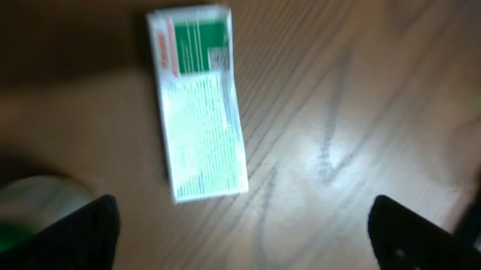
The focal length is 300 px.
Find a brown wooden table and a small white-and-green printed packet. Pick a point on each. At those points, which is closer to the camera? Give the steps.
Brown wooden table: at (359, 79), depth: about 24.3 cm
Small white-and-green printed packet: at (199, 102), depth: about 18.8 cm
Depths: 18.8 < 24.3
Closer: small white-and-green printed packet
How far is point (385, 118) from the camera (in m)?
0.254
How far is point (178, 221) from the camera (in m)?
0.224
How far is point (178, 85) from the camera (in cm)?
18.5
